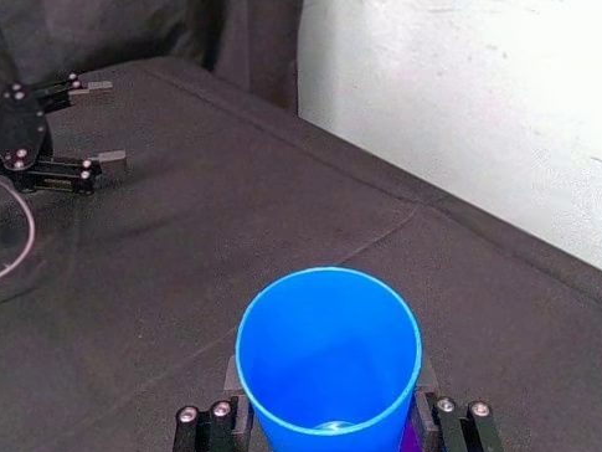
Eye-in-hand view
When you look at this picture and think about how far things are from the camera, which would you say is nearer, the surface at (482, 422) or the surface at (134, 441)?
The surface at (482, 422) sits closer.
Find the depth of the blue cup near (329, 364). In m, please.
0.192 meters from the camera.
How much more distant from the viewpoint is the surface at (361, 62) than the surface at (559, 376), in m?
0.553 meters more distance.
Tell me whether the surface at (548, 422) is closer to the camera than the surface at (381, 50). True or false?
True.
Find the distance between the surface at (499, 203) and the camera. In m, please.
0.749 meters from the camera.
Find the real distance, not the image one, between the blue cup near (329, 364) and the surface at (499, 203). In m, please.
Around 0.635 meters.
